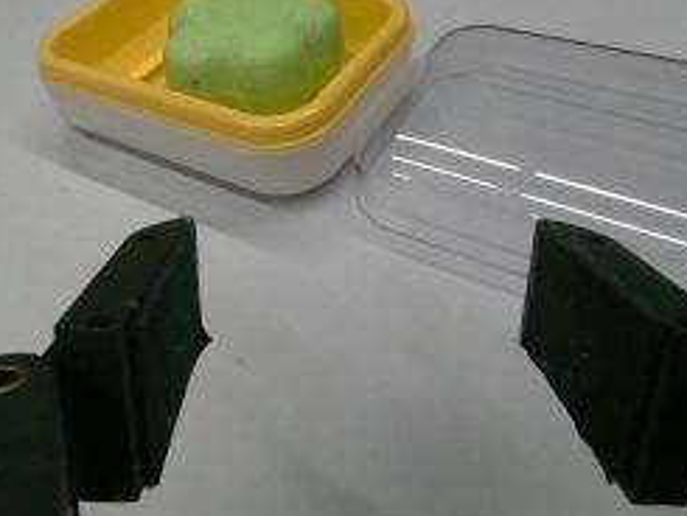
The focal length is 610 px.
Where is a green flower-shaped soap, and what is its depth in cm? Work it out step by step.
Location: (253, 43)
Edge pixels: (166, 46), (343, 46)
Size in the image = 343 - 166 = 177 px
True size ≈ 6.2 cm
Depth = focal length · true size / size in the image = 610 · 6.2 / 177 = 21.4 cm
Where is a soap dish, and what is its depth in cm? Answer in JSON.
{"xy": [208, 136], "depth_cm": 19.5}
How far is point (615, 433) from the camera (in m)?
0.078
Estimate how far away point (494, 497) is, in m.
0.141
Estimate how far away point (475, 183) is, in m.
0.207
